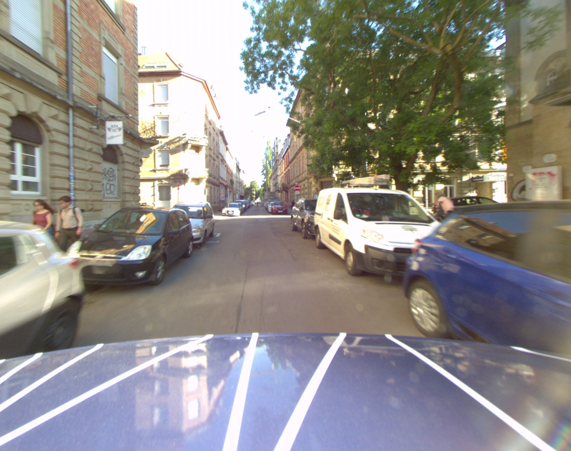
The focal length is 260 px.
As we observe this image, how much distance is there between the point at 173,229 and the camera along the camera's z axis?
598cm

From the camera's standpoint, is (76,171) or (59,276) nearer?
(59,276)

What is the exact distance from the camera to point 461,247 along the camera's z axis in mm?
2699

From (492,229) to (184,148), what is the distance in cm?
2634

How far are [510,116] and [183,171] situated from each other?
79.9ft

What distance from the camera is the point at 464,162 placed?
934 centimetres

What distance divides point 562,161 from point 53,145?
55.2 ft

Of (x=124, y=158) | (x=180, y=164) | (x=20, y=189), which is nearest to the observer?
(x=20, y=189)

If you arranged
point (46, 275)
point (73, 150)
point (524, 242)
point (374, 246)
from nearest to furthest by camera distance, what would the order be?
point (524, 242) → point (46, 275) → point (374, 246) → point (73, 150)

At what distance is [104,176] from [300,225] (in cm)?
820

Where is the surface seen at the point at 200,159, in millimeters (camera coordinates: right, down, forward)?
(-9134, -6973, 26206)

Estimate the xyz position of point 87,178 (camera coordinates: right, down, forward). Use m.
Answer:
(-6.72, -1.56, 7.94)

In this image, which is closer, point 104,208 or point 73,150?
point 73,150

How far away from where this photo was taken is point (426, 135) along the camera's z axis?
8773 mm

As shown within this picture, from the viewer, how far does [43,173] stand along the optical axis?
6.45 meters

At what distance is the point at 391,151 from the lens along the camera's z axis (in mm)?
10868

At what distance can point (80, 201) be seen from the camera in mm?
7558

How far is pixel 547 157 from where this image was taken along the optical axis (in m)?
10.7

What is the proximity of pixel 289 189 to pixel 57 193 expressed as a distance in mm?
45077

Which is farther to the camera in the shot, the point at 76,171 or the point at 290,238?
the point at 290,238

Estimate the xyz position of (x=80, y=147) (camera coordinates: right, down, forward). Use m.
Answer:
(-6.69, -2.52, 7.54)

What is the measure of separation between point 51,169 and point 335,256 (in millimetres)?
8156

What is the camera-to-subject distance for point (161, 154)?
2444 centimetres
